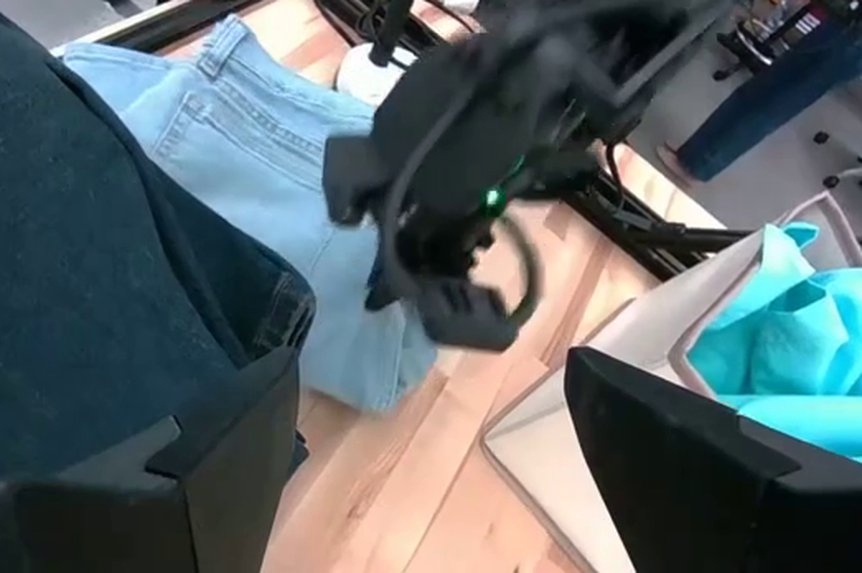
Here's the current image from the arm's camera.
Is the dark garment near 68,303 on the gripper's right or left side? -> left
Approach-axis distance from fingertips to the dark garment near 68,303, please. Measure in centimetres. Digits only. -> 10.9
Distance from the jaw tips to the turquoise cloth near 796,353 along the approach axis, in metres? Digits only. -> 0.216
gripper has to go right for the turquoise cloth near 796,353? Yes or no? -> yes
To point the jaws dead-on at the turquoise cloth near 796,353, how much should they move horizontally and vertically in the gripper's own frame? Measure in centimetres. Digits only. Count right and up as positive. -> 26.5, -10.8
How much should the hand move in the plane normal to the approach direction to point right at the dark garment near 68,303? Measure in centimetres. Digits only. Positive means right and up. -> -14.1, -2.9
